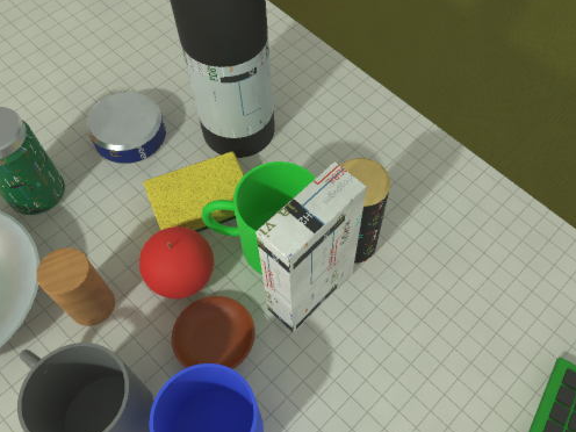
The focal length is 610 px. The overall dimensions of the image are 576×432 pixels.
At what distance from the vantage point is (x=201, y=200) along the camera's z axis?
673 mm

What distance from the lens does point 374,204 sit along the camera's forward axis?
0.553 m

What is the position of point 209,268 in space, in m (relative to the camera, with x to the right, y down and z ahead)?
(-0.078, 0.053, 0.623)

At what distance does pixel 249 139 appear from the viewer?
711mm

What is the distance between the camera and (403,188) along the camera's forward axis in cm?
71.1

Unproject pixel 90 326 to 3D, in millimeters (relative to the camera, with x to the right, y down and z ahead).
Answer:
(-200, 113, 640)

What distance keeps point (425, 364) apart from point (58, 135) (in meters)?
0.504

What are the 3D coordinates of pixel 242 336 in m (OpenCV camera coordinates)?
(-0.046, 0.122, 0.624)

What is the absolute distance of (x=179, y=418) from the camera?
58.8 cm

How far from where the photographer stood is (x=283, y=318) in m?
0.614

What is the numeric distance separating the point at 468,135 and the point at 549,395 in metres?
1.145

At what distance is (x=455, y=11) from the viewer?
1.855m

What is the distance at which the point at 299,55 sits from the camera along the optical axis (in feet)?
2.678

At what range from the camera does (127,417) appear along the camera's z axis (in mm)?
511

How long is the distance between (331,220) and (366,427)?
8.83 inches
